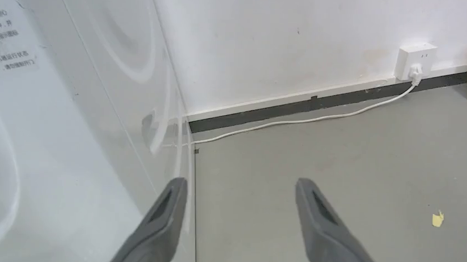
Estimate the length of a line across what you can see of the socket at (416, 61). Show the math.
Actual size ≈ 10.4 cm
Opposite edges: (397, 61), (433, 61)
Size in the image = 433 - 397 = 36 px
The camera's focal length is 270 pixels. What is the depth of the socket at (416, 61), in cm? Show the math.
Distance from the camera = focal length · actual size / size in the image = 270 · 10.4 / 36 = 78.0 cm
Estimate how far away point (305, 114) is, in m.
0.846
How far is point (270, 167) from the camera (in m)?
0.721
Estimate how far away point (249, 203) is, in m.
0.648
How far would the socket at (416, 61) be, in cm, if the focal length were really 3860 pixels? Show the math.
Distance from the camera = focal length · actual size / size in the image = 3860 · 10.4 / 36 = 1115.1 cm
